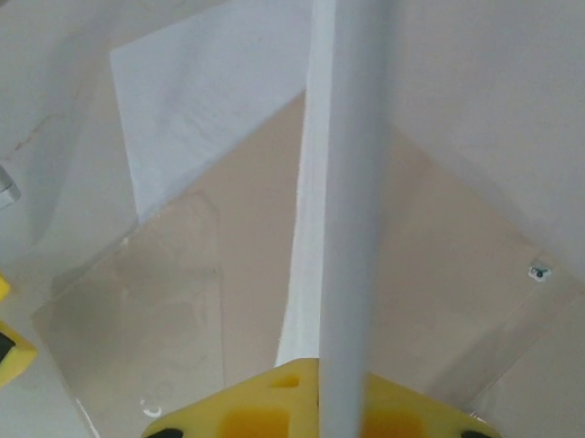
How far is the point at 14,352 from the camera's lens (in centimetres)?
26.0

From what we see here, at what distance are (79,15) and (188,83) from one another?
0.18 meters

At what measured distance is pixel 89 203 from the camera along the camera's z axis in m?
0.39

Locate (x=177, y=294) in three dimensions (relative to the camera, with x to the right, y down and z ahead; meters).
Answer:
(-0.085, 0.056, 0.333)

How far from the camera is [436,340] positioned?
277 mm

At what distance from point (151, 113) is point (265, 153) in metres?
0.12

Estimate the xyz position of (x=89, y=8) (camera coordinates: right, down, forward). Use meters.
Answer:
(-0.219, -0.228, 0.488)

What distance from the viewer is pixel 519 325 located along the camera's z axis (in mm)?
268

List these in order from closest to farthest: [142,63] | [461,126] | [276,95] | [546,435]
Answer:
[546,435] → [461,126] → [276,95] → [142,63]

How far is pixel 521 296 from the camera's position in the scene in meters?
0.27

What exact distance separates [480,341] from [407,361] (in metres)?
0.05

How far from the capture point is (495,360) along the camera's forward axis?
0.26 m

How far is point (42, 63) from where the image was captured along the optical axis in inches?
18.58

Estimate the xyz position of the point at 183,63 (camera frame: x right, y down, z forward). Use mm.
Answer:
(-103, -146, 423)

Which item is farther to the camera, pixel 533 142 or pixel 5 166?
pixel 5 166

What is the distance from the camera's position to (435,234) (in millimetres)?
302

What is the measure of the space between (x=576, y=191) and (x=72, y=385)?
38.2cm

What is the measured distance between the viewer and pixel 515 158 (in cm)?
31.0

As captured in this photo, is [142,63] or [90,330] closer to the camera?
[90,330]

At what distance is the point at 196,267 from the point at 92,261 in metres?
0.09

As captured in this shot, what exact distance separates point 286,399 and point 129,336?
0.29 m

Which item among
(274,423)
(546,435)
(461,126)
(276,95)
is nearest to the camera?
(274,423)

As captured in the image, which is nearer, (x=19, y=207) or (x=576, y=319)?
(x=576, y=319)
